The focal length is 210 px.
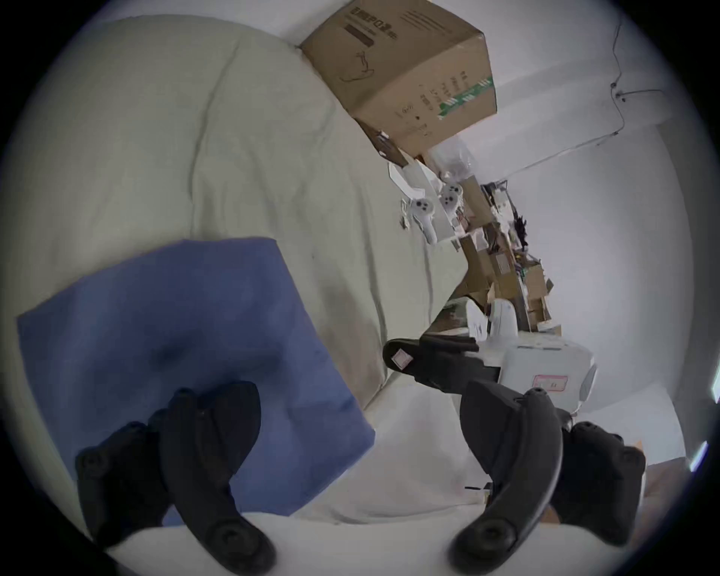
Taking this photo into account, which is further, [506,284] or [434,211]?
[506,284]

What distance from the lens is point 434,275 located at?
49.4 cm

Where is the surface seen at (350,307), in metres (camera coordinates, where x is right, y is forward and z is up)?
(-0.011, 0.252, -0.022)

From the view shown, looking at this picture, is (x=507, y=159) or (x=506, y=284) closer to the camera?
(x=506, y=284)

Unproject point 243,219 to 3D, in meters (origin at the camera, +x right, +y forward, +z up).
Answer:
(-0.111, 0.177, 0.066)

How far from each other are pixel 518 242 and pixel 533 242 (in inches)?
19.52

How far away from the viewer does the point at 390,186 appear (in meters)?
0.49

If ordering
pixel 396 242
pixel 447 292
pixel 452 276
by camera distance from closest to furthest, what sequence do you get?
pixel 396 242 < pixel 447 292 < pixel 452 276

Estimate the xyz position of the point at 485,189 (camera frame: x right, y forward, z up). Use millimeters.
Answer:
(1221, 1720, 971)

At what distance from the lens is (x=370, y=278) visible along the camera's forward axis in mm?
298

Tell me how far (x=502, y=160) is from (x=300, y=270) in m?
3.03

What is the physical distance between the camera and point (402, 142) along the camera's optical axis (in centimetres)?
73.5

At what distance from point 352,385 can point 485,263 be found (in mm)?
1262

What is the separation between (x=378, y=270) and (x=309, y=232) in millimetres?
123

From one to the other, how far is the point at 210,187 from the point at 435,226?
0.58 m

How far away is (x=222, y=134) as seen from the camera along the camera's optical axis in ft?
0.57

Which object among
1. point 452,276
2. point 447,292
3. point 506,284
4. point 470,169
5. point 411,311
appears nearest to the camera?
point 411,311

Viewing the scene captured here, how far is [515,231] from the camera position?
189.5 centimetres

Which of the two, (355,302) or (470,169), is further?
(470,169)

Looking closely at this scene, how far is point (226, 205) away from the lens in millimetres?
166

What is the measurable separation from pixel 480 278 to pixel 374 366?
911 millimetres

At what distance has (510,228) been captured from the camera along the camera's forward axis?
1.85 m

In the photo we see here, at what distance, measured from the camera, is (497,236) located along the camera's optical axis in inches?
51.36
